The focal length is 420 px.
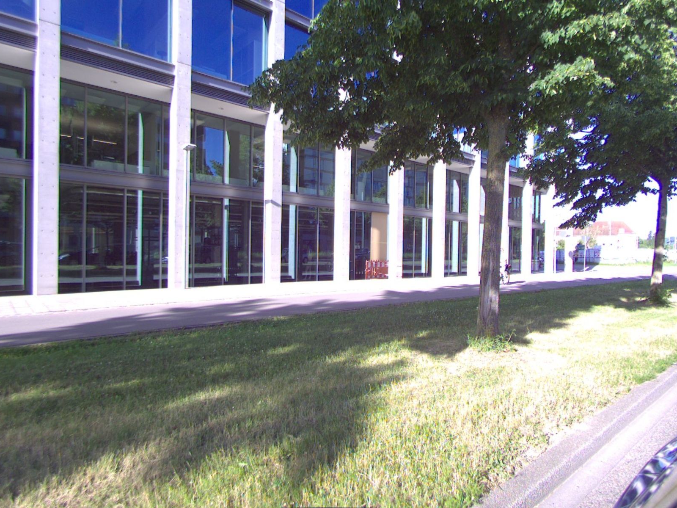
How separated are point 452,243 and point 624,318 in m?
19.1

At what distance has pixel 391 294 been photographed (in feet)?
45.3

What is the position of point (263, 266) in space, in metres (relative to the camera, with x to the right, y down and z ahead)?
(-2.95, 0.46, 16.47)

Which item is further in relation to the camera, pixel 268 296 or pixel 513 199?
pixel 513 199

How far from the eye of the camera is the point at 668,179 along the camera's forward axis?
13.2 meters

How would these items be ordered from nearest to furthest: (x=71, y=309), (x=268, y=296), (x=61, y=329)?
(x=61, y=329)
(x=71, y=309)
(x=268, y=296)

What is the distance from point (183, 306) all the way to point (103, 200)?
15.7 meters

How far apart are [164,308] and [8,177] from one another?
7.29 metres

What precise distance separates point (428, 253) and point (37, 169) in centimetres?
2055

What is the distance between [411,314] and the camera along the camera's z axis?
9.53 meters

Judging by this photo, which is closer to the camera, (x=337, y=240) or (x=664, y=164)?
(x=664, y=164)

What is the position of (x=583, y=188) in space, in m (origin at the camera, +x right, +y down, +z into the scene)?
(7.71, -1.99, 13.41)

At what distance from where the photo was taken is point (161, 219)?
1539 centimetres

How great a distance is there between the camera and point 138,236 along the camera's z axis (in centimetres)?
1483

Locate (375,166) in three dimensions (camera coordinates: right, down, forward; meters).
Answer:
(0.78, -1.78, 8.87)

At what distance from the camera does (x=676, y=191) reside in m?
13.0

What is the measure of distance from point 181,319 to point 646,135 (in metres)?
12.0

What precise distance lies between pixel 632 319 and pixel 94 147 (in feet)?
89.6

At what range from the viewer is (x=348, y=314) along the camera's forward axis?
9.75 m

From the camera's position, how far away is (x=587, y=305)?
11844 mm

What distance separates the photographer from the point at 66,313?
350 inches

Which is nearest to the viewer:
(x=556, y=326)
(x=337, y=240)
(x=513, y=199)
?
(x=556, y=326)

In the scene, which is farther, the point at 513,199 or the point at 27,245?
the point at 513,199
